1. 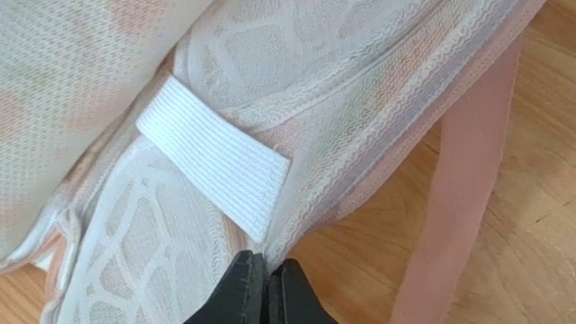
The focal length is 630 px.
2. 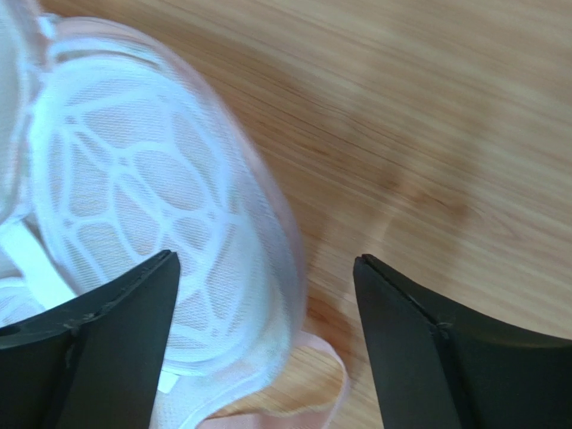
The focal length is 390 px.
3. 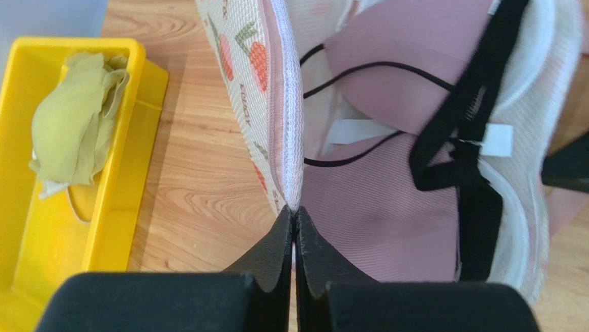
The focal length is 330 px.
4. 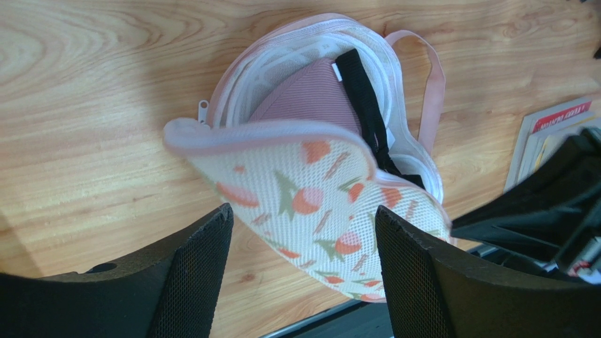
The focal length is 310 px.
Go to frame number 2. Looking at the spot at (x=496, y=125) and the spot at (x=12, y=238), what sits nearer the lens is the spot at (x=496, y=125).
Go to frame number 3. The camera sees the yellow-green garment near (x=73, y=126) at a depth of 33.9 cm.
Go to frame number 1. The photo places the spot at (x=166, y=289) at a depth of 23.3 cm.
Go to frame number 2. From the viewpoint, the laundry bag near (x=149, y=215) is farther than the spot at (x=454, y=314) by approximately 10.7 cm.
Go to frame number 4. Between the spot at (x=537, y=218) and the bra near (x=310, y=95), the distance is 21.0 cm.
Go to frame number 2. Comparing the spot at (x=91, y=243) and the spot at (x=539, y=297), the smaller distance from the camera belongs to the spot at (x=539, y=297).
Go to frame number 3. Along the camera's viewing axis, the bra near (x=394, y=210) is 27.4 cm out.
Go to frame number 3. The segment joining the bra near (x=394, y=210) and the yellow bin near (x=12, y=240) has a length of 53.6 cm.
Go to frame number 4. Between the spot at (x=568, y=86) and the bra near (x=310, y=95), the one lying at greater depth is the spot at (x=568, y=86).
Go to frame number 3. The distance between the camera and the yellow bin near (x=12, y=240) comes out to 47.2 cm.
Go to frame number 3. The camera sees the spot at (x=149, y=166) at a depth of 40.6 cm.
